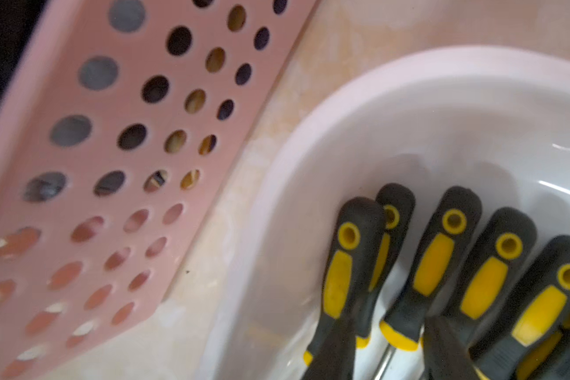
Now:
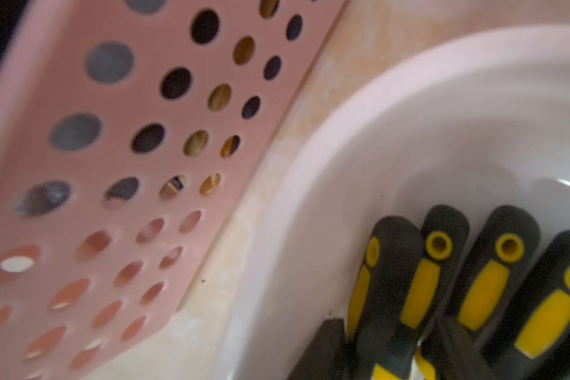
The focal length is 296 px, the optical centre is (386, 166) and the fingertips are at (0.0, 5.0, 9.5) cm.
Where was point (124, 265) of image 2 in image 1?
[113, 251]
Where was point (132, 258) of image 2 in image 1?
[121, 245]
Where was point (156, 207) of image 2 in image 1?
[141, 199]
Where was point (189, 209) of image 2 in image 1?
[172, 202]
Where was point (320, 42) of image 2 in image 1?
[288, 50]
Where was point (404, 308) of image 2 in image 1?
[371, 279]
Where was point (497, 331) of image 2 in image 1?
[449, 300]
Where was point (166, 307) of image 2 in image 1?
[153, 296]
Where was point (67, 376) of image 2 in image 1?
[64, 353]
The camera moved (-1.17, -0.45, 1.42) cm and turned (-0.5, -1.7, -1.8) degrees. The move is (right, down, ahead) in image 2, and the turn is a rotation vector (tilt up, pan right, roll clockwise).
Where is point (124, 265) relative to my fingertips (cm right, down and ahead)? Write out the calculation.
Match in image 1: (113, 251)
Lens distortion: small
With the camera's turn undone = (113, 251) rotated by (0.5, 1.7, 1.8) degrees = (127, 238)
Shift in y = 238 - 265 = -27 px
Pixels from centre = 238 - 166 = 72 px
Depth = (focal length * move down - pixels from centre * move ahead) / shift = (296 * (-0.45) - 72 * 1.42) / (-27) = (-133.2 - 102.24) / (-27) = -235.44 / (-27) = 8.7 cm
Right of the camera = (x - centre x) * depth / focal length = (124 - 386) * 8.7 / 296 = -7.7 cm
Down from the camera = (y - centre y) * depth / focal length = (265 - 166) * 8.7 / 296 = 2.9 cm
Offset = (right, down, depth) - fingertips = (-7.7, 2.9, 8.7) - (0.0, 5.0, 9.5) = (-7.7, -2.1, -0.8) cm
Would closing now pinch that exact spot? no
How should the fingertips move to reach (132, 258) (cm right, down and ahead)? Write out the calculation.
Match in image 1: (121, 245)
Lens distortion: small
With the camera's turn undone = (121, 245) rotated by (0.5, 1.7, 1.8) degrees = (135, 232)
Shift in y = 232 - 258 = -26 px
Pixels from centre = 232 - 166 = 66 px
Depth = (focal length * move down - pixels from centre * move ahead) / shift = (296 * (-0.45) - 66 * 1.42) / (-26) = (-133.2 - 93.72) / (-26) = -226.92 / (-26) = 8.7 cm
Right of the camera = (x - centre x) * depth / focal length = (132 - 386) * 8.7 / 296 = -7.5 cm
Down from the camera = (y - centre y) * depth / focal length = (258 - 166) * 8.7 / 296 = 2.7 cm
Offset = (right, down, depth) - fingertips = (-7.5, 2.7, 8.7) - (0.0, 5.0, 9.5) = (-7.5, -2.3, -0.8) cm
Would closing now pinch that exact spot? no
